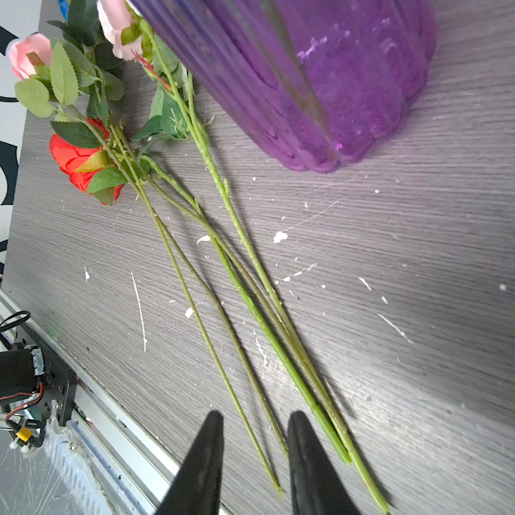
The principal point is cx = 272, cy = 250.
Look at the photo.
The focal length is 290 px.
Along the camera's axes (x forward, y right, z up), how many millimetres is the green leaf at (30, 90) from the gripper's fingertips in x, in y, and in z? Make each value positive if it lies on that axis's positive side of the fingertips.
(216, -241, 219)
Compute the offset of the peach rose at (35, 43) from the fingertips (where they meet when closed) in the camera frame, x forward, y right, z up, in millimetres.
(215, -235, 266)
